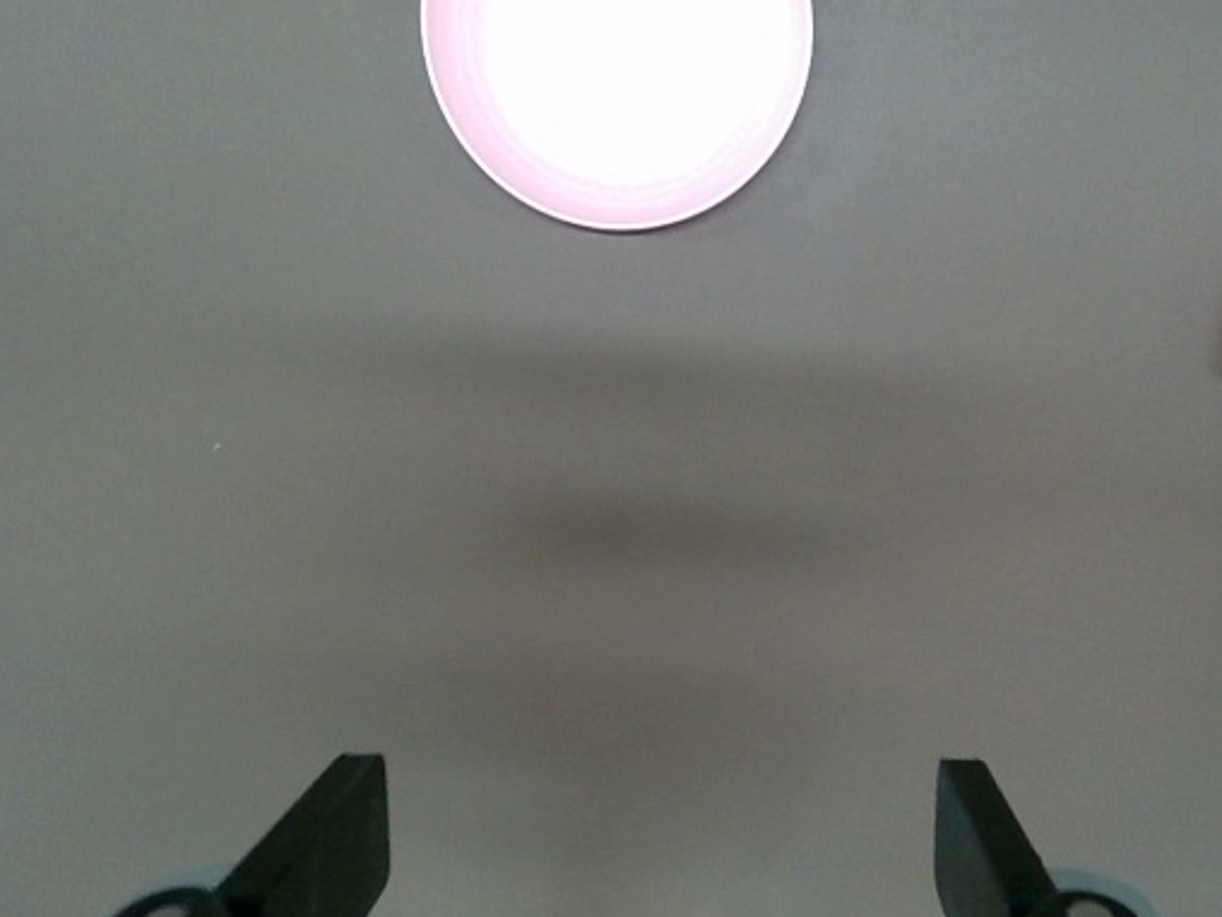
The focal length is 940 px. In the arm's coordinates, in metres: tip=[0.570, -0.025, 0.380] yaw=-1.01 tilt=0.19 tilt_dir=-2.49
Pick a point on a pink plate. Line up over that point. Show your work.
Pink plate: pixel (617, 10)
Where the gripper would land: (693, 348)
Offset right in the picture ≈ -0.035 m
Offset up in the picture ≈ 0.180 m
Picture right, in the arm's axes = (cos(yaw), sin(yaw)) = (cos(-1.01), sin(-1.01)) = (0.532, -0.847)
Picture up, in the arm's axes = (-sin(yaw), cos(yaw)) = (0.847, 0.532)
Move = offset right × picture right + offset up × picture up = -0.035 × (0.532, -0.847) + 0.180 × (0.847, 0.532) = (0.134, 0.125) m
Goal = tip + move = (0.570, -0.025) + (0.134, 0.125) = (0.704, 0.100) m
Length of the move = √(0.134² + 0.125²) = 0.183 m
Lined up before moving (within 0.02 m)? 0.183 ≥ 0.02, so no
